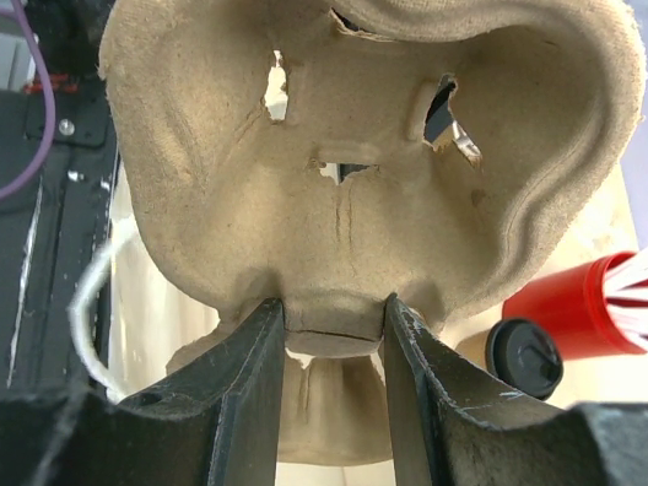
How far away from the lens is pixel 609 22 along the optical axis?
80 mm

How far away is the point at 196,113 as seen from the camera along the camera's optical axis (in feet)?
0.331

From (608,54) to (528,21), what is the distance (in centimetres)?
1.6

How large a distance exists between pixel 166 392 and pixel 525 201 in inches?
3.38

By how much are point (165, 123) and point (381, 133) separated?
0.064m

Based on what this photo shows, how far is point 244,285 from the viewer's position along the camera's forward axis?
0.449 ft

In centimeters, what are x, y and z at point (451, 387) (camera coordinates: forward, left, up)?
(7.9, -2.1, -2.4)

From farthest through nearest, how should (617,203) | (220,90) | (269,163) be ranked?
(617,203)
(269,163)
(220,90)

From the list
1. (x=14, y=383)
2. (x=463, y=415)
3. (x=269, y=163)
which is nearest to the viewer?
(x=463, y=415)

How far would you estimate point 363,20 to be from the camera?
0.261 feet

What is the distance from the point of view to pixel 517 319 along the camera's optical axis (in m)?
0.490

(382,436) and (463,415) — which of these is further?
(382,436)

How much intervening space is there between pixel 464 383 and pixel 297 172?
0.274 ft

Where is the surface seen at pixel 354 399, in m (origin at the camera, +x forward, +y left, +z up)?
(0.159, -0.010, -0.052)

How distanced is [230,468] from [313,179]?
0.092 metres

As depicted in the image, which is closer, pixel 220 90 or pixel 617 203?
pixel 220 90

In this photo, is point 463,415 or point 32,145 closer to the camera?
point 463,415

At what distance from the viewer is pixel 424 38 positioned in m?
0.082

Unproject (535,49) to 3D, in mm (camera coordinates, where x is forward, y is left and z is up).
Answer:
(96, -43, 39)

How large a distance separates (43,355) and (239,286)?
373mm

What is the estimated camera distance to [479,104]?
122mm

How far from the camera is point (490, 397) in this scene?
7.3cm

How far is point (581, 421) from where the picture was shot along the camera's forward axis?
0.034 m
